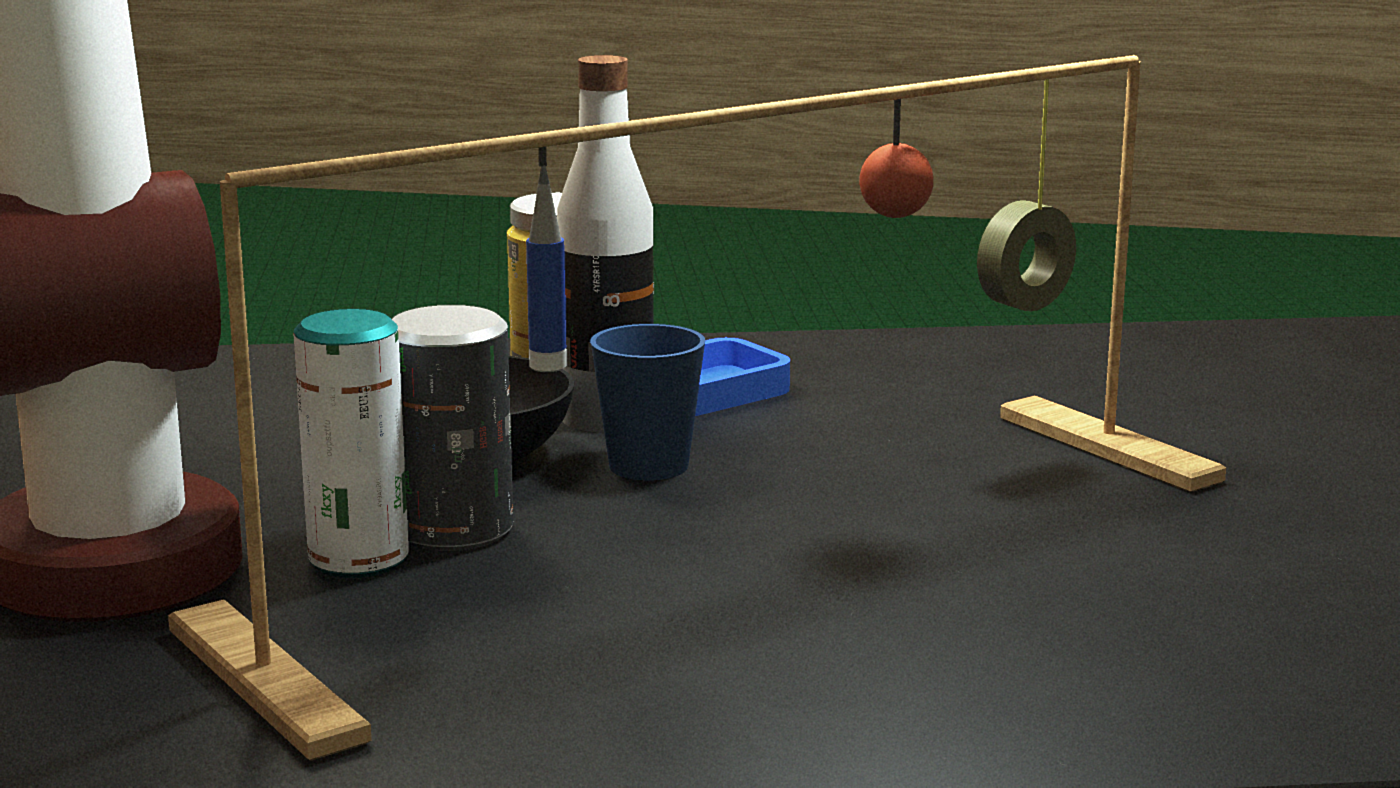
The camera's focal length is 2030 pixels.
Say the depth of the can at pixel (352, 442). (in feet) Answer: 3.4
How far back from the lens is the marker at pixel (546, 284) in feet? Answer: 3.2
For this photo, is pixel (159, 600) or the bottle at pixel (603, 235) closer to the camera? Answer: pixel (159, 600)
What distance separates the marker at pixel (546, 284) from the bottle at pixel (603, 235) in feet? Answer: 0.9
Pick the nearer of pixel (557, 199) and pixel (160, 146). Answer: pixel (557, 199)
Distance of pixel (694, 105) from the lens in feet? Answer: 15.7
